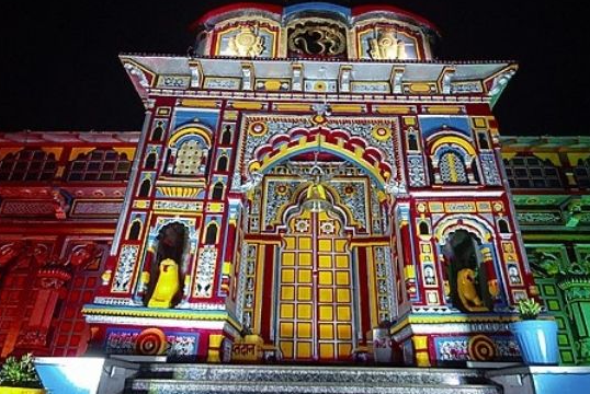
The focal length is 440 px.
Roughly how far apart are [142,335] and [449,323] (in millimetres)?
5185

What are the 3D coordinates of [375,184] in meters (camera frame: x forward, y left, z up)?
(11.14, -2.07, 0.34)

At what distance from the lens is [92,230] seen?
38.4 ft

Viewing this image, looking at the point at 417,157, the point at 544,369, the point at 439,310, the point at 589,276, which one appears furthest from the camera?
the point at 589,276

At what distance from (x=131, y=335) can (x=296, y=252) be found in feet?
14.9

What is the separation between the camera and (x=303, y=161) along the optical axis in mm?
11655

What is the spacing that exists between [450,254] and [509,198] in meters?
1.67

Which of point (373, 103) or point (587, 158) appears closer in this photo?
point (373, 103)

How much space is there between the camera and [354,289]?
10342mm

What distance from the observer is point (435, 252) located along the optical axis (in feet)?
27.5

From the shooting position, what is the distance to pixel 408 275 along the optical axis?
26.7ft

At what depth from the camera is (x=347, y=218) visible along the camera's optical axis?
36.3 feet

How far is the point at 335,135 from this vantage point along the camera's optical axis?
968 centimetres

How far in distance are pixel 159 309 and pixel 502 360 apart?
18.9ft

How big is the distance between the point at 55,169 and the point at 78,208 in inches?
56.0

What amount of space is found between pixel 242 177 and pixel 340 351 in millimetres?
4435

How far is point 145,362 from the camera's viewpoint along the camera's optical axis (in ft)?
20.6

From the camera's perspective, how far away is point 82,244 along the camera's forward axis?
11.6 metres

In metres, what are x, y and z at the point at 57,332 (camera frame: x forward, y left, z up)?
(10.95, 5.83, -3.31)

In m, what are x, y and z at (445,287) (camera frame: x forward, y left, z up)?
(8.02, -2.76, -1.64)

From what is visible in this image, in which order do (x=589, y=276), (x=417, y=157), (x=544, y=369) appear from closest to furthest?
(x=544, y=369), (x=417, y=157), (x=589, y=276)

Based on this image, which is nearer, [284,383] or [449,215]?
[284,383]
